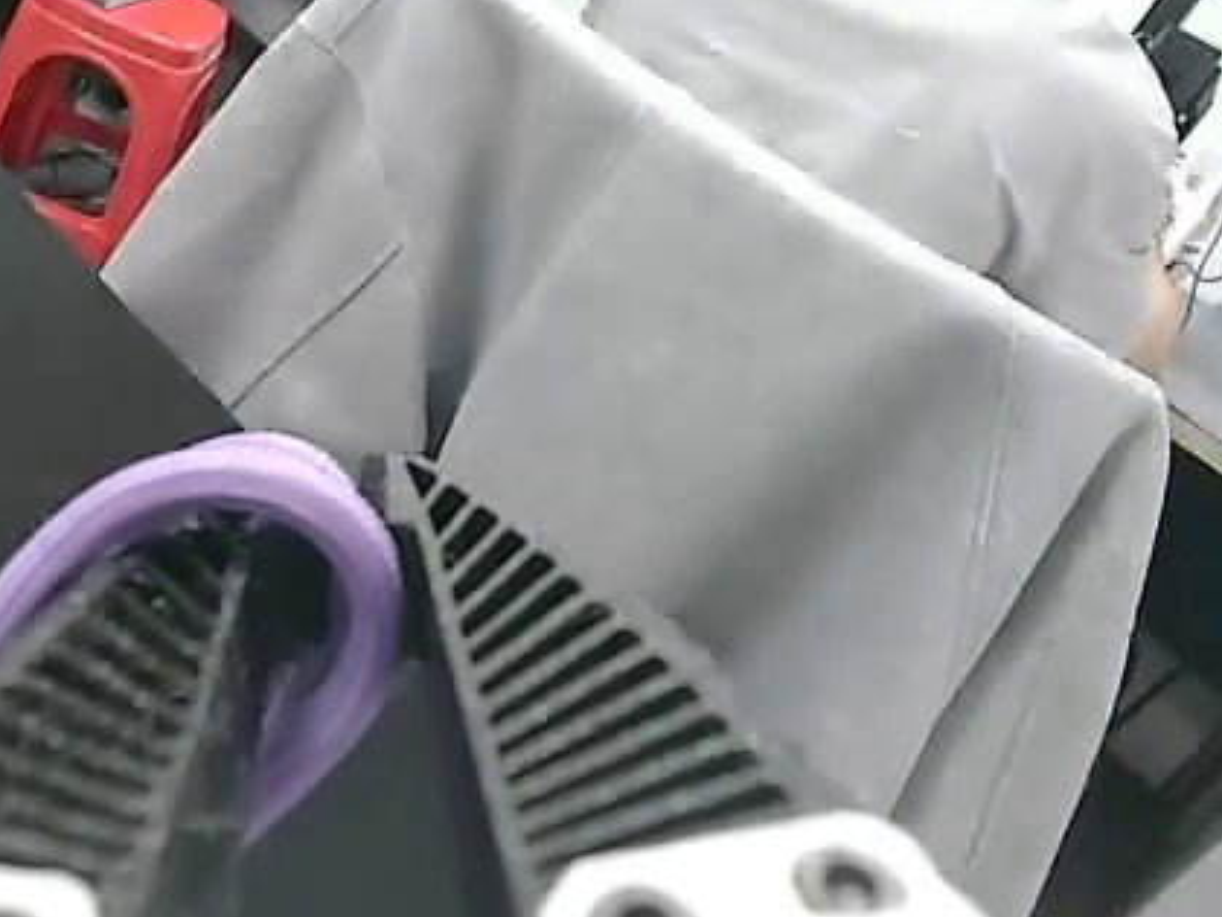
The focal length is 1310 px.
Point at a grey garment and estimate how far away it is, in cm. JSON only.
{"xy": [458, 237], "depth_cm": 71.3}
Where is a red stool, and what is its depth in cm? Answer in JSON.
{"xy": [62, 30], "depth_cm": 173.6}
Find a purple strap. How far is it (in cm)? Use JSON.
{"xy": [257, 475], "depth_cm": 11.5}
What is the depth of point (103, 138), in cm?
204.2
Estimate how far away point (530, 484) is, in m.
0.672
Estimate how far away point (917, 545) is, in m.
0.605
